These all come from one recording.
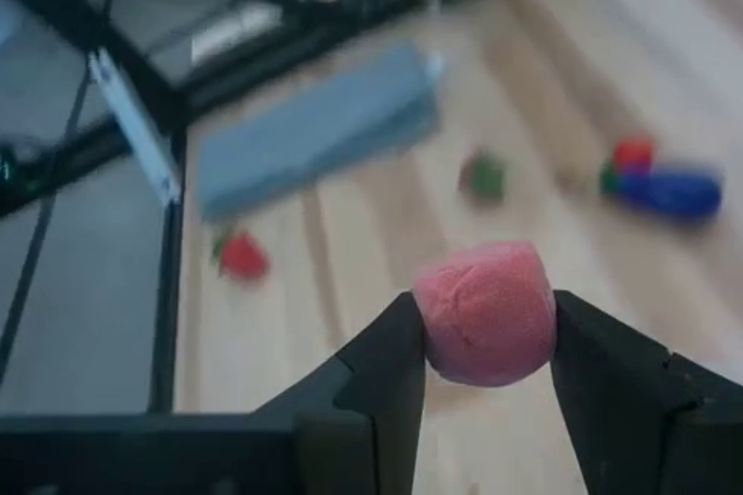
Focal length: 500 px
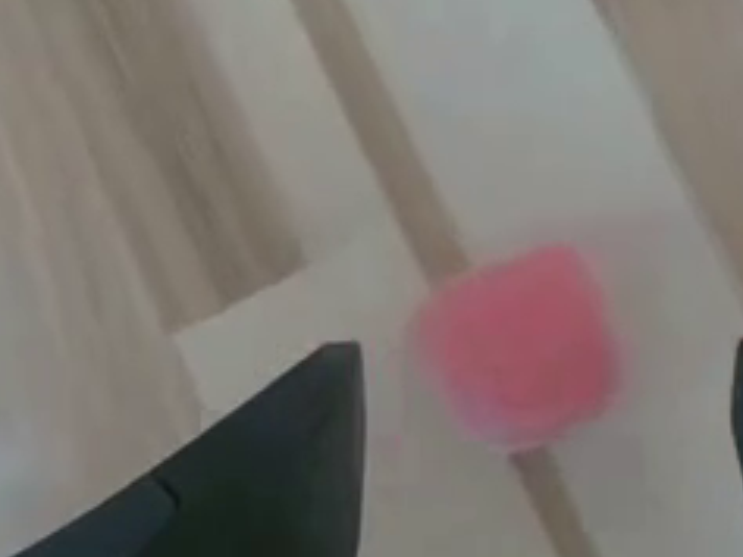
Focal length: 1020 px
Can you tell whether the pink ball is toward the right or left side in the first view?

right

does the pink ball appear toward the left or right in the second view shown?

right

